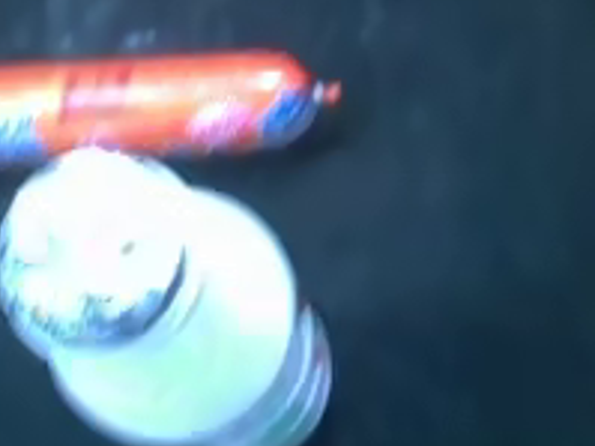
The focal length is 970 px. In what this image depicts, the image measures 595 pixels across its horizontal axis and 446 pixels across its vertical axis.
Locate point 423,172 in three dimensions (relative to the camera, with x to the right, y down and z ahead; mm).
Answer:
(37, -15, 297)

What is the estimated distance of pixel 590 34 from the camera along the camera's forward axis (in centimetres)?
30.4

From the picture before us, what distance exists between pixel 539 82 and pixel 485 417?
10.1cm

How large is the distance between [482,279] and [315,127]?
69mm

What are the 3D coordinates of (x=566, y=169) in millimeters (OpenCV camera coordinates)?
(77, -16, 292)

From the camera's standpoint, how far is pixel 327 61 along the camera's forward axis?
1.024 feet

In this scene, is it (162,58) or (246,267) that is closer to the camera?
(246,267)

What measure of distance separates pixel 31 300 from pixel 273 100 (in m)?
0.150

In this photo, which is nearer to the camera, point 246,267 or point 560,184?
point 246,267

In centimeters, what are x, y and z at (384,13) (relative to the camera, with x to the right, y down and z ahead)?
(2.7, -6.7, 31.5)

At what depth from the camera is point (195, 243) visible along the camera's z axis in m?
0.158

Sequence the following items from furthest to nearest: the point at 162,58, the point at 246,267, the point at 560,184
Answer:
the point at 162,58 → the point at 560,184 → the point at 246,267

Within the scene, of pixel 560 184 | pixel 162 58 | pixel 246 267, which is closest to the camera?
pixel 246 267

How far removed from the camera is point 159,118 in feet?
0.940

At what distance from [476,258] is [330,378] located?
0.055 m

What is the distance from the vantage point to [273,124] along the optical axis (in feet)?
0.935

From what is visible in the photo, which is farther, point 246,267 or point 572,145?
point 572,145

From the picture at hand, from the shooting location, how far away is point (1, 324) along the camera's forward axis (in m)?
0.300

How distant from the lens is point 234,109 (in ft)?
0.932

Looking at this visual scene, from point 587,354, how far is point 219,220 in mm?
135

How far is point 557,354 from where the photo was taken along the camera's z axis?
277 millimetres

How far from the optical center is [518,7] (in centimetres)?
31.0

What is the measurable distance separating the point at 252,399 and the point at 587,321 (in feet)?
0.411
